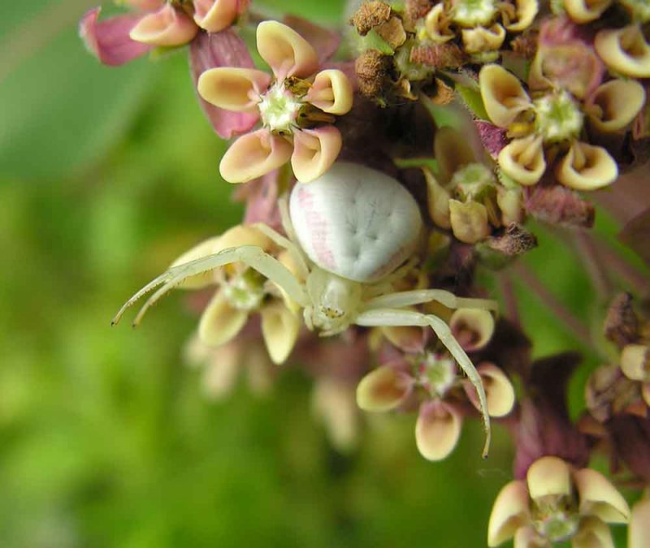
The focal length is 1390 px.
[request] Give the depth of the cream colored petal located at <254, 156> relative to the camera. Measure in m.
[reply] 0.08 m.
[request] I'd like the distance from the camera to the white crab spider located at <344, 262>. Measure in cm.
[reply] 7 cm.
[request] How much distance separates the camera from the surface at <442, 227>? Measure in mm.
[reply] 76 mm.
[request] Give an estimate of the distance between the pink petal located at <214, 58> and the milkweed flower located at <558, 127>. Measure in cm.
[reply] 2 cm.
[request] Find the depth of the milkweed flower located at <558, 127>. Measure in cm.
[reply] 7 cm.
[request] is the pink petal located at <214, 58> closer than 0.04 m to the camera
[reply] No.
